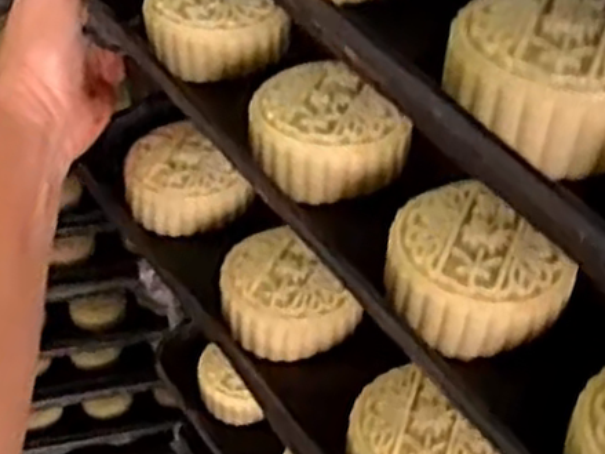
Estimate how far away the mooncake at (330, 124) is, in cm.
40.1
